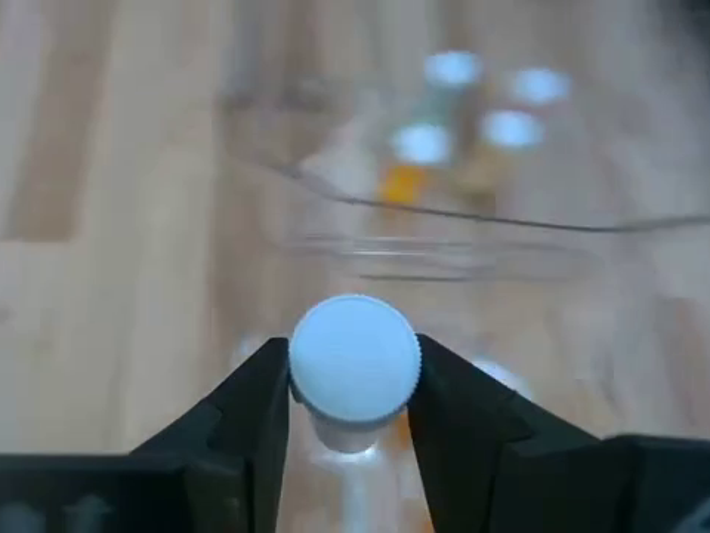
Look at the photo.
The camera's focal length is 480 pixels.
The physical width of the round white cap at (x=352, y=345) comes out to 26mm.
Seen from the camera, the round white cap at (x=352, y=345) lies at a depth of 98mm.
